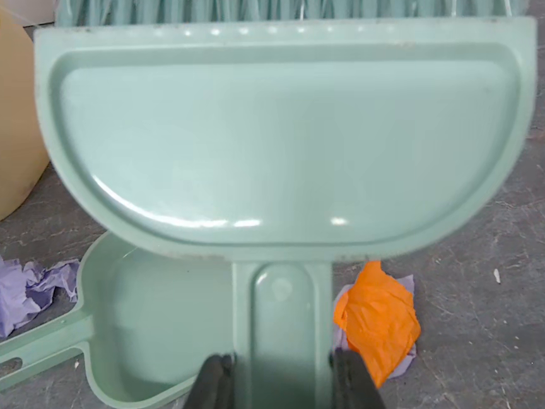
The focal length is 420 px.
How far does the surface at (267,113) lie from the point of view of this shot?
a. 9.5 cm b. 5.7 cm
a
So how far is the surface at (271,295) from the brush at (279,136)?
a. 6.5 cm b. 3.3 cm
b
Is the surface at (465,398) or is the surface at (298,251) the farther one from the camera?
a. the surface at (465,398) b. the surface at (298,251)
a
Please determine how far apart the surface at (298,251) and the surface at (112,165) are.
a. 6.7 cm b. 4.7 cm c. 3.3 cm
b
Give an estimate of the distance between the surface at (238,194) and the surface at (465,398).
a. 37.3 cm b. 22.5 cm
b
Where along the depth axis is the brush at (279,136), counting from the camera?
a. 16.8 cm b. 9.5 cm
b
